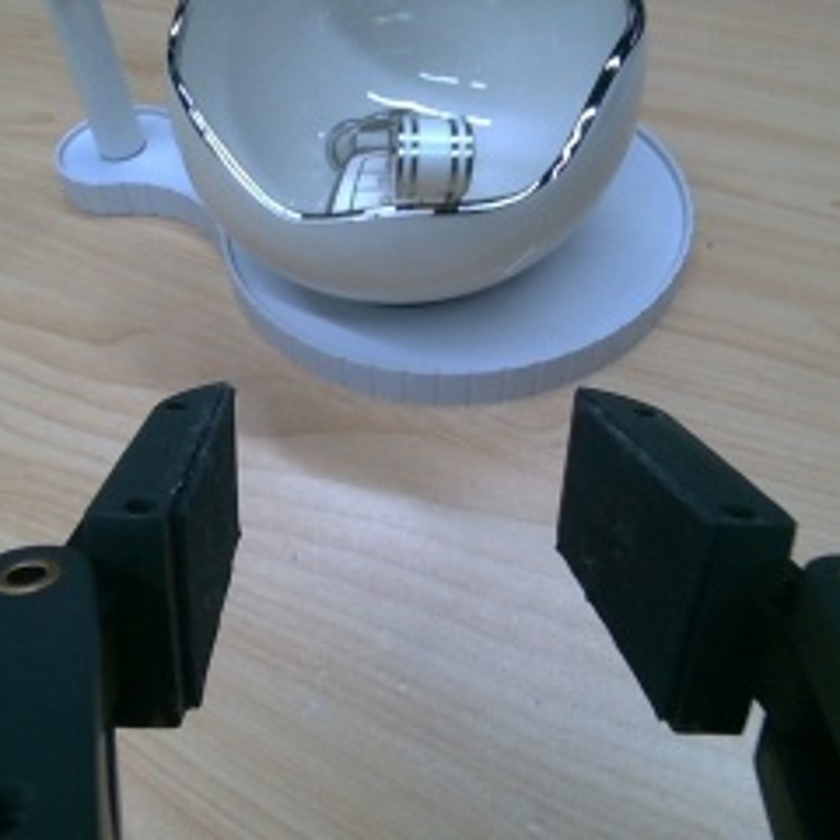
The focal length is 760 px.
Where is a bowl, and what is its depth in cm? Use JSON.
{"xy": [404, 131], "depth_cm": 18.0}
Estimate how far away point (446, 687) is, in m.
0.191
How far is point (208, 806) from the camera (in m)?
0.180
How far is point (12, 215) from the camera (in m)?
0.326
